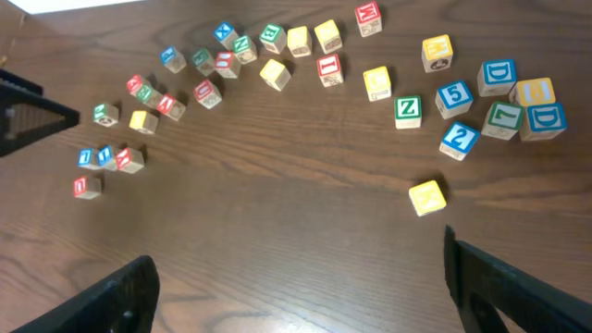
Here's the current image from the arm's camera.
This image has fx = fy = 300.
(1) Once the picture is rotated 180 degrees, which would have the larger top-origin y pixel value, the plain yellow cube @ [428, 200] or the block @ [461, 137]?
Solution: the block
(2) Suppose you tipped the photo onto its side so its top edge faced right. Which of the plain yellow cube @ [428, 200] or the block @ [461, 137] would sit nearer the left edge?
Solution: the plain yellow cube
